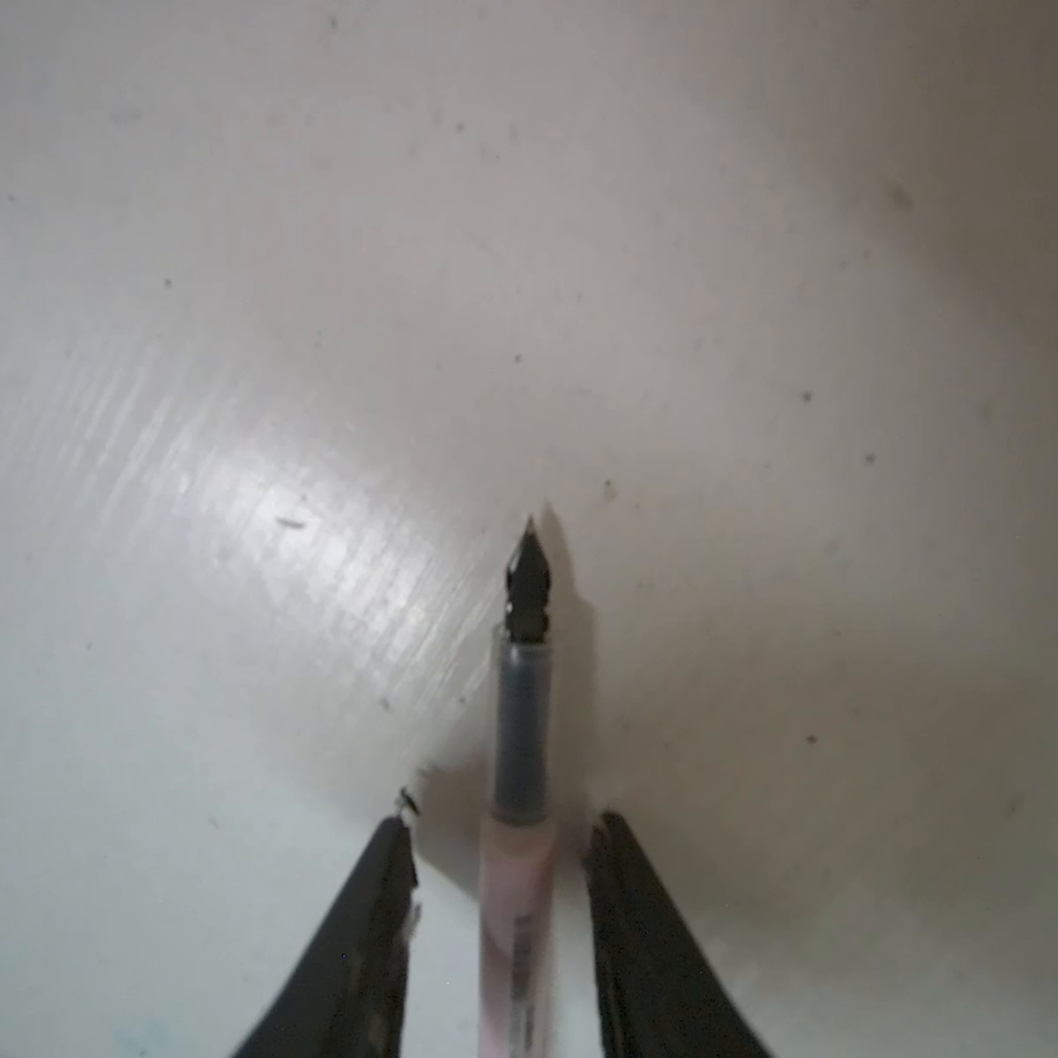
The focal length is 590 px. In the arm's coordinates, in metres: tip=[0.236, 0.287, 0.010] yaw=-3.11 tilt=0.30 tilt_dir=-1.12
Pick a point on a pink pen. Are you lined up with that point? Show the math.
Pink pen: at (517, 778)
Going straight down, the gripper lands at: (494, 852)
Offset right in the picture ≈ 0.003 m
Offset up in the picture ≈ 0.015 m
Picture right, in the arm's axes = (cos(yaw), sin(yaw)) = (cos(-3.11), sin(-3.11)) = (-1.000, -0.032)
Picture up, in the arm's axes = (-sin(yaw), cos(yaw)) = (0.032, -1.000)
Move = offset right × picture right + offset up × picture up = 0.003 × (-1.000, -0.032) + 0.015 × (0.032, -1.000) = (-0.003, -0.015) m
New position = tip + move = (0.236, 0.287) + (-0.003, -0.015) = (0.233, 0.272) m
Length of the move = √((-0.003)² + (-0.015)²) = 0.015 m
Lined up (within 0.02 m)? 0.015 < 0.02, so yes
